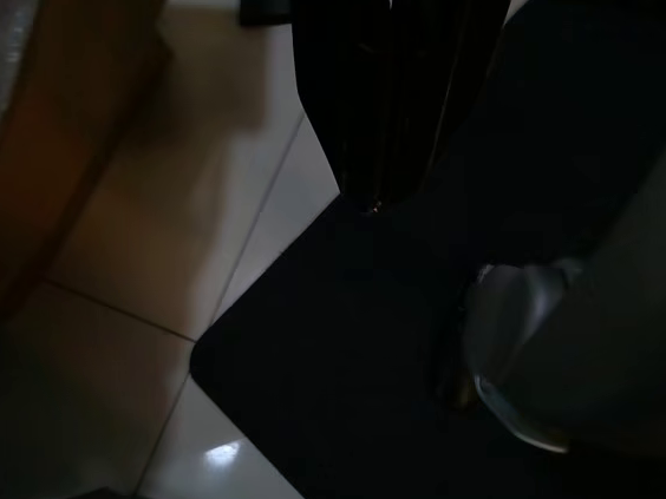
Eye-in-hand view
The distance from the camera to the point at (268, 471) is 55.8 cm.
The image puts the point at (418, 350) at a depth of 57.4 cm.
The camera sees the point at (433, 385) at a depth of 56.0 cm.
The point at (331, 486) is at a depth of 54.0 cm.
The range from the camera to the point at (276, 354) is 59.9 cm.
